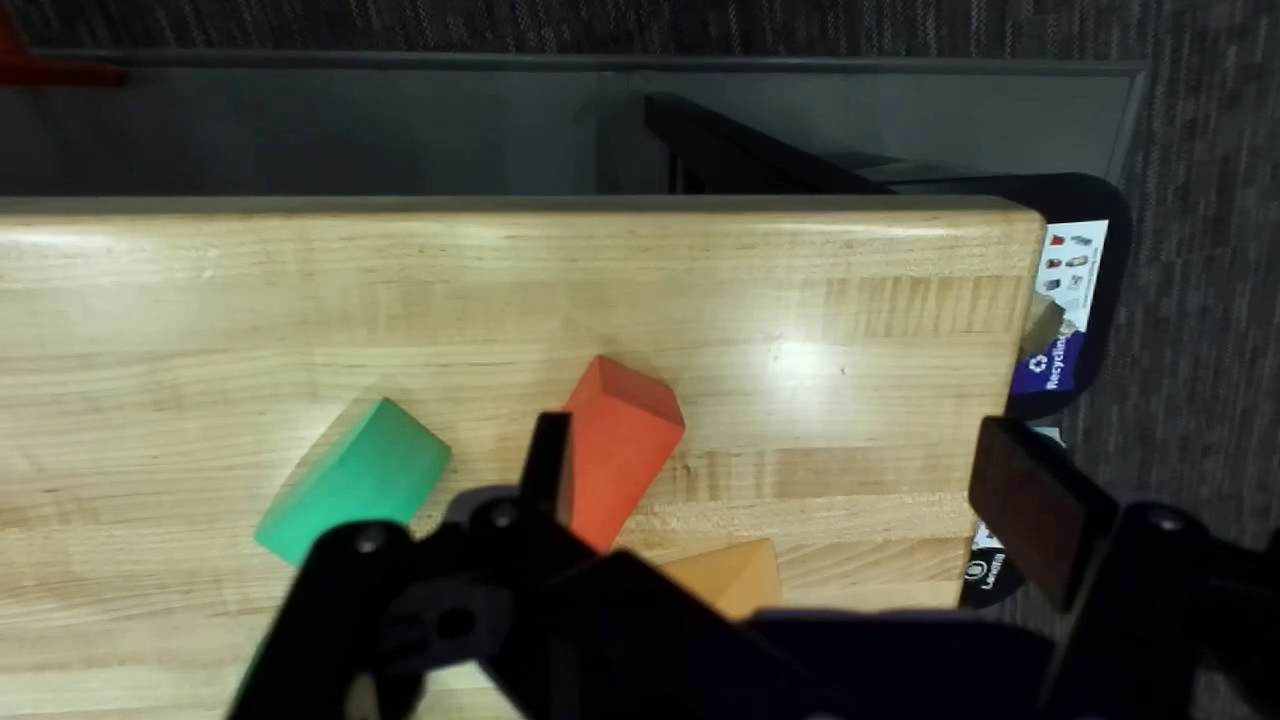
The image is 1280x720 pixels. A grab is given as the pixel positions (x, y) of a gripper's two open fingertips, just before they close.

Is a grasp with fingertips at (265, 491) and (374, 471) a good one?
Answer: No

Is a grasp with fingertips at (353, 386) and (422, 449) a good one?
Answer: No

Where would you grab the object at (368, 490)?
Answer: [[275, 438], [379, 514]]

